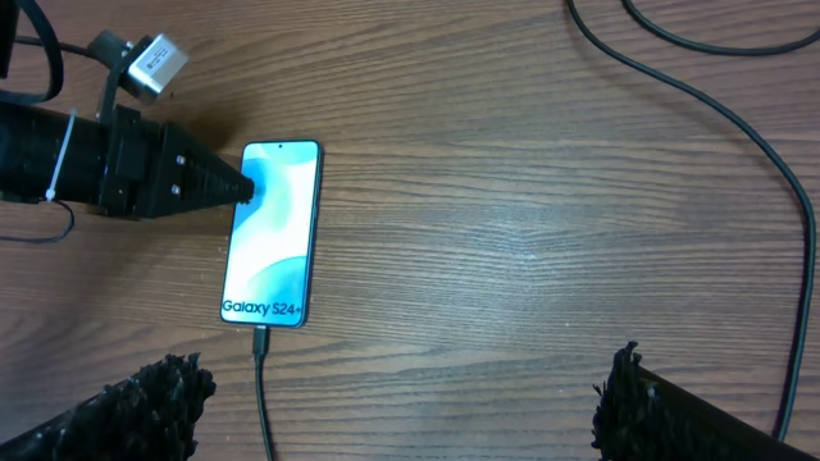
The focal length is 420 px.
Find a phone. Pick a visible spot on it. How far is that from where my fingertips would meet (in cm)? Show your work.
Where the fingertips would meet: pixel (405, 381), depth ≈ 9.5 cm
Phone: pixel (265, 293), depth ≈ 34.0 cm
Ahead = object depth - fingertip depth = 34.0 - 9.5 = 24.5 cm
Right of the fingertips ≈ -11.5 cm
Down from the fingertips ≈ 1.8 cm
Straight-line distance = √(ahead² + right² + down²) = √(24.5² + (-11.5)² + 1.8²) = 27.1 cm
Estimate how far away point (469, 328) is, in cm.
31.0
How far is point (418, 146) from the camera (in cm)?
35.0
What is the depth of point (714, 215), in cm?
29.4
